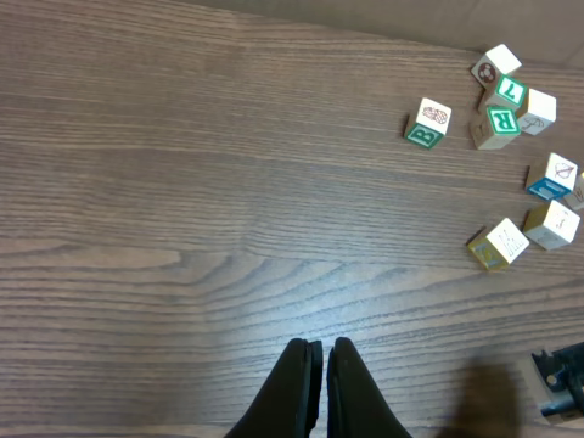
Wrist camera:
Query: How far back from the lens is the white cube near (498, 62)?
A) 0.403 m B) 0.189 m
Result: A
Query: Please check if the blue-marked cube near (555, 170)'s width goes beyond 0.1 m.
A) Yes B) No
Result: B
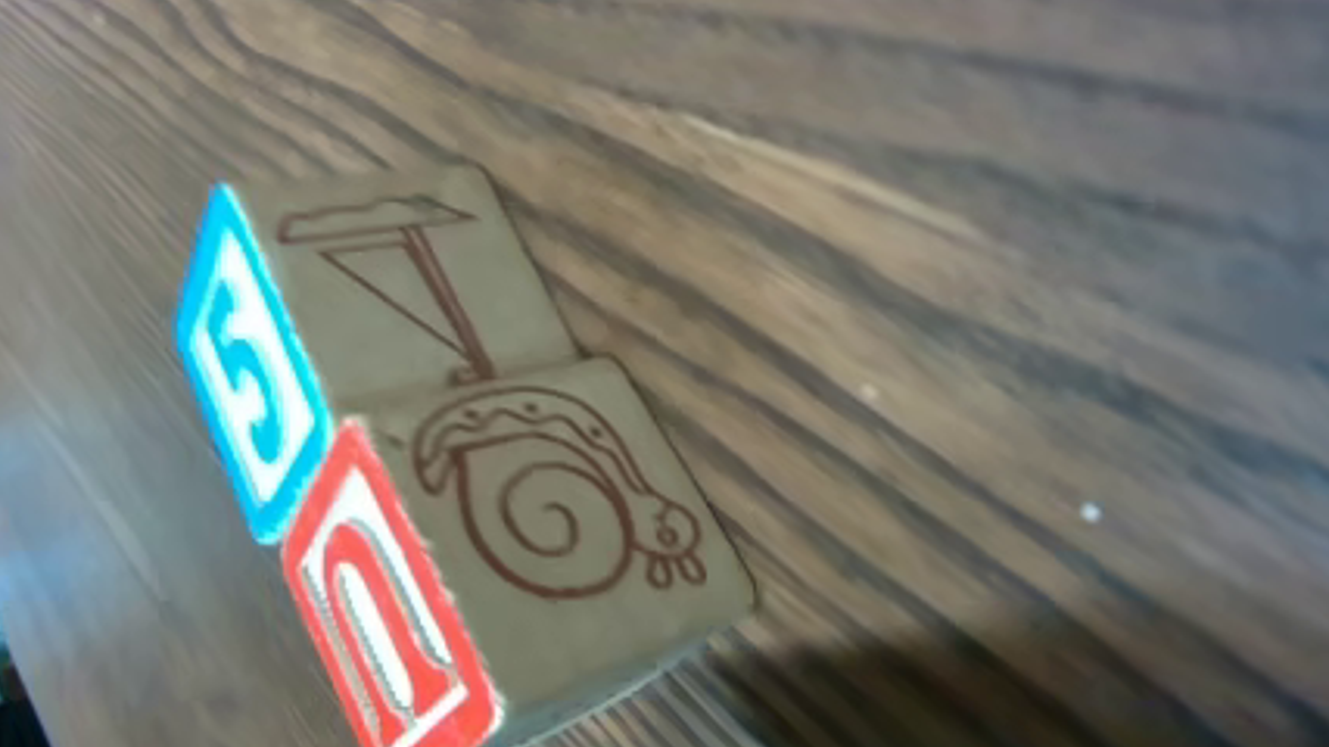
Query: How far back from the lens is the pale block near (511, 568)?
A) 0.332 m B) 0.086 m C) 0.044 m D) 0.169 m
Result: B
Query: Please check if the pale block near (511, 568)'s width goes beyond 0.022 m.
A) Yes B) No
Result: A
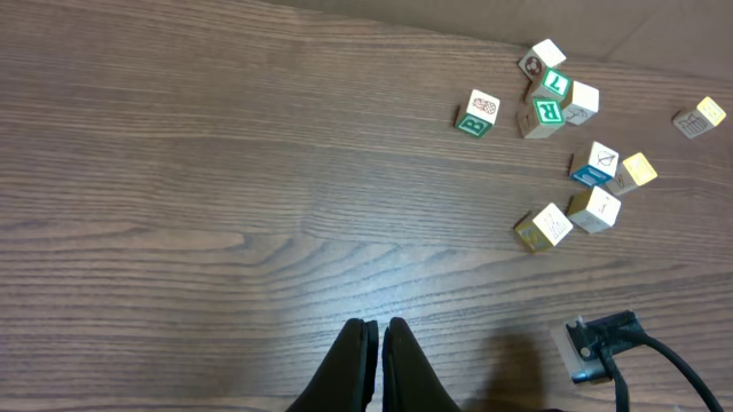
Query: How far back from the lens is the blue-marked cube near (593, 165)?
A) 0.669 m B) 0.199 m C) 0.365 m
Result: C
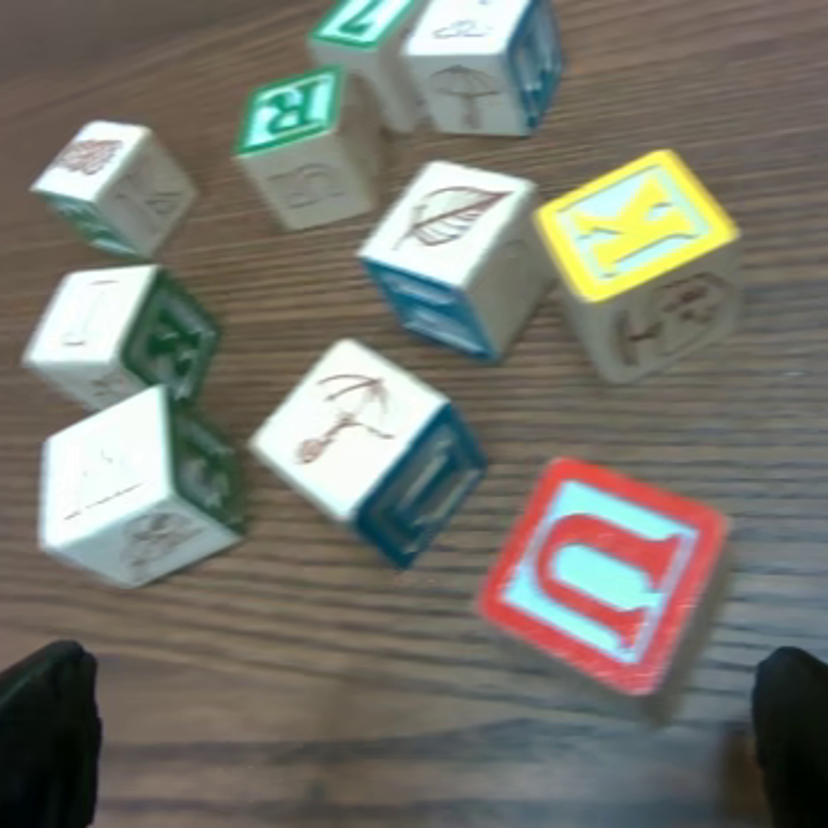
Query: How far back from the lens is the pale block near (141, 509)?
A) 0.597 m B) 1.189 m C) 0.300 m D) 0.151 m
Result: D
